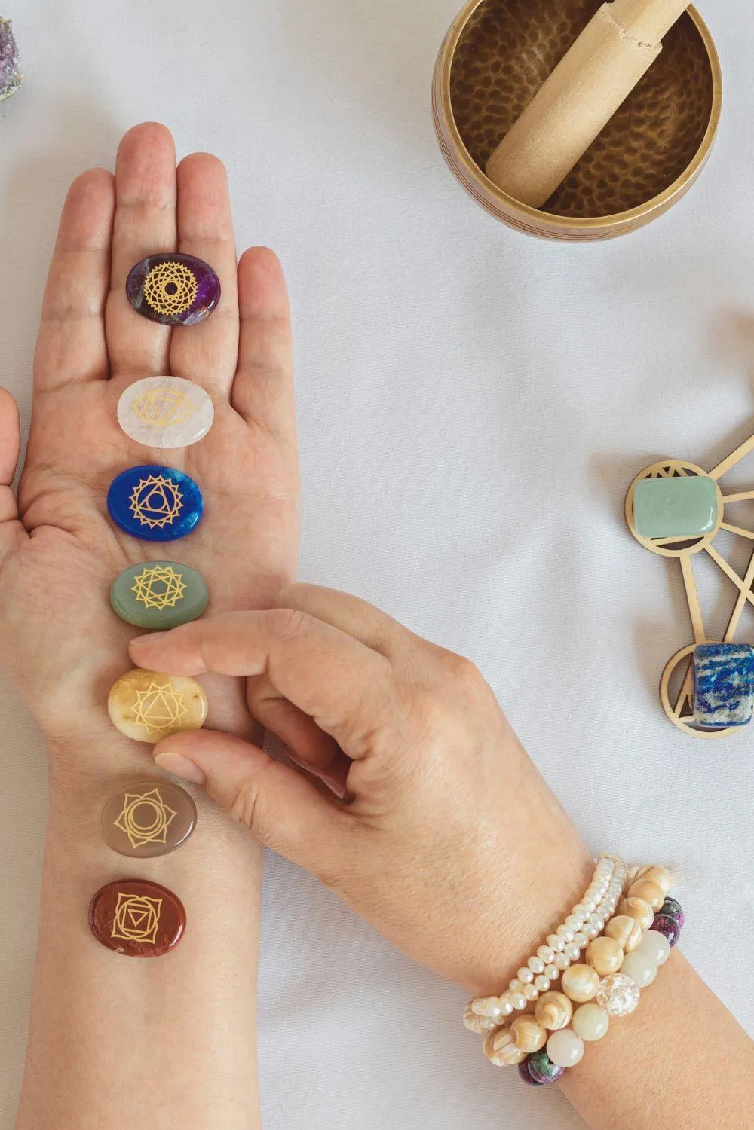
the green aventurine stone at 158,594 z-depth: 43.0 cm
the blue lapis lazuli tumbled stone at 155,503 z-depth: 44.4 cm
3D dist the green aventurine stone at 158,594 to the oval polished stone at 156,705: 3.2 cm
